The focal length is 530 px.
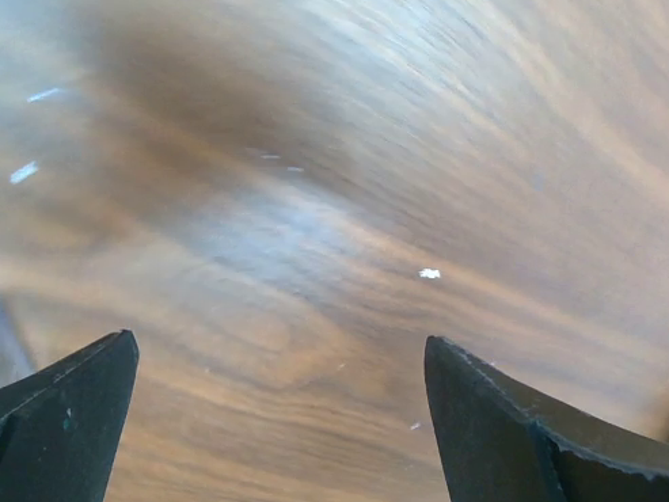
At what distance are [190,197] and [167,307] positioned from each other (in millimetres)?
45

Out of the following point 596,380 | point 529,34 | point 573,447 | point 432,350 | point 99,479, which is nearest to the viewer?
point 573,447

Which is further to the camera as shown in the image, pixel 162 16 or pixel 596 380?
pixel 596 380

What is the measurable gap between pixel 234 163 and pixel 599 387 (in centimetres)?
22.7

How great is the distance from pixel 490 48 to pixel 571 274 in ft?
0.364

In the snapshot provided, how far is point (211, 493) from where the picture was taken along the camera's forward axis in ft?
0.813

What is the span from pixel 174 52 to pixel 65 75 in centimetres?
3.2

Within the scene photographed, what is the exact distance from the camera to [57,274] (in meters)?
0.176

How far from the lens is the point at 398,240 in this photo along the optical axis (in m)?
0.205

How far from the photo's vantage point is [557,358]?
26.3 cm

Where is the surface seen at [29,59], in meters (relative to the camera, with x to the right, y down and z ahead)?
(-0.086, -0.054, 0.144)

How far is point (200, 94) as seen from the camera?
6.32 inches

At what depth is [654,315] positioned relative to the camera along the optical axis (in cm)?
26.5

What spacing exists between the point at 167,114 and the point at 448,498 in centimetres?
25.6

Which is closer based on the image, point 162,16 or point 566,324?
point 162,16

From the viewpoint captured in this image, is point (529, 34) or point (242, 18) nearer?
point (242, 18)

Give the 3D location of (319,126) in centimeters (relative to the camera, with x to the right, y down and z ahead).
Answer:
(-0.5, -4.1, 17.6)

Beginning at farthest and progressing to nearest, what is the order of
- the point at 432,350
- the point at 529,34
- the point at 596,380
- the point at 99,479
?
the point at 596,380 > the point at 529,34 > the point at 432,350 > the point at 99,479

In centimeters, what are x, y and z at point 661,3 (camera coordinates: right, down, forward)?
(11.1, -8.4, 18.6)

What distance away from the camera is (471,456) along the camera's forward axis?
109mm

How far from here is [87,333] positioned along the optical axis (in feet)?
0.623

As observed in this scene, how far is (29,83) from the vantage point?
0.482 ft
